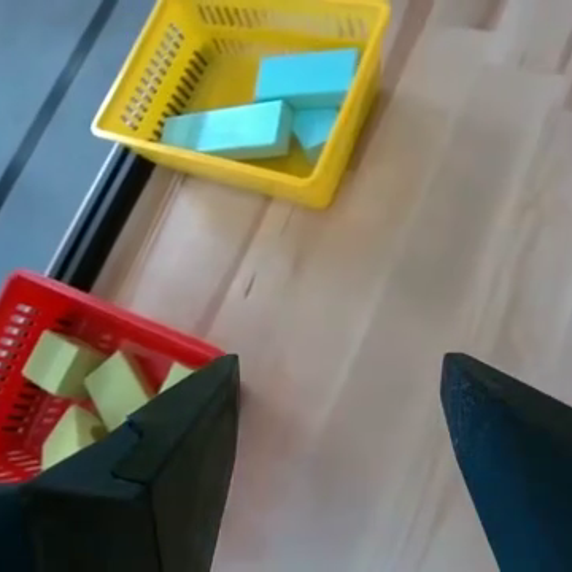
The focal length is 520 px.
**Is the yellow-green block at (65, 358) small enough across to fit a 0.02 m opening? Yes or no?**
no

**how far is it the light yellow-green cube at (80, 429) to the yellow-green block at (65, 358)
[m]**
0.048 m

**How far away does the light yellow-green cube at (80, 429) sit from the point where this was shot in m?**
0.263 m

